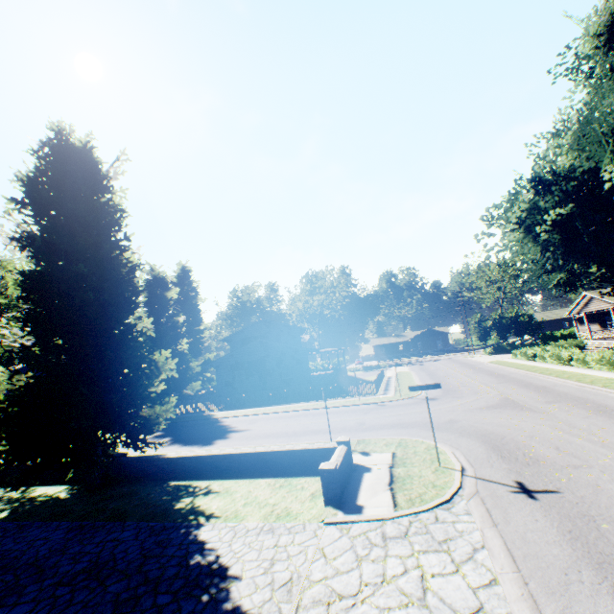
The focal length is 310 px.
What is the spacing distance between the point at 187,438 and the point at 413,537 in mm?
16455

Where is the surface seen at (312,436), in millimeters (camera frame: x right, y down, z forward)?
(266, 6547, 15461)

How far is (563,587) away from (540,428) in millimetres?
8841

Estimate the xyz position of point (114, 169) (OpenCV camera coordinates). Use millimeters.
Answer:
(-9687, -6933, 15461)

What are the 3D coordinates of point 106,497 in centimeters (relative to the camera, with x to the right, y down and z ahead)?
(-732, 694, 1119)

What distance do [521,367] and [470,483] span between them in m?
26.0

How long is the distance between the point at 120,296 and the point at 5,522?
842cm

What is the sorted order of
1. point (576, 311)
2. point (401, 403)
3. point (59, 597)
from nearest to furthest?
point (59, 597) → point (401, 403) → point (576, 311)

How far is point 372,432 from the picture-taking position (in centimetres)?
1476

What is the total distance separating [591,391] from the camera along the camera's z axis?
54.2ft

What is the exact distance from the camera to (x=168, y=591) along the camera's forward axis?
5836 millimetres

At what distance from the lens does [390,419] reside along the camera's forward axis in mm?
16609

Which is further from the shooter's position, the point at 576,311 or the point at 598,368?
the point at 576,311

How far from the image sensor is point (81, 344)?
11453 mm

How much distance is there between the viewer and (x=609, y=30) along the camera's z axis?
16938 millimetres

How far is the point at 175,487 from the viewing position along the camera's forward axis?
11.2 meters

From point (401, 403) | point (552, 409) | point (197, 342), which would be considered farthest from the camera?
point (197, 342)

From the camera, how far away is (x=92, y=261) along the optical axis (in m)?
13.0

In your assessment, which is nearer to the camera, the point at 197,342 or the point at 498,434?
the point at 498,434

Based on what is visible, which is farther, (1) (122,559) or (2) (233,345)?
(2) (233,345)

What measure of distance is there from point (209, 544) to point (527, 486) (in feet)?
25.9

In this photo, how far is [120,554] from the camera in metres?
7.30

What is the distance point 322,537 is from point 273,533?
1240 mm
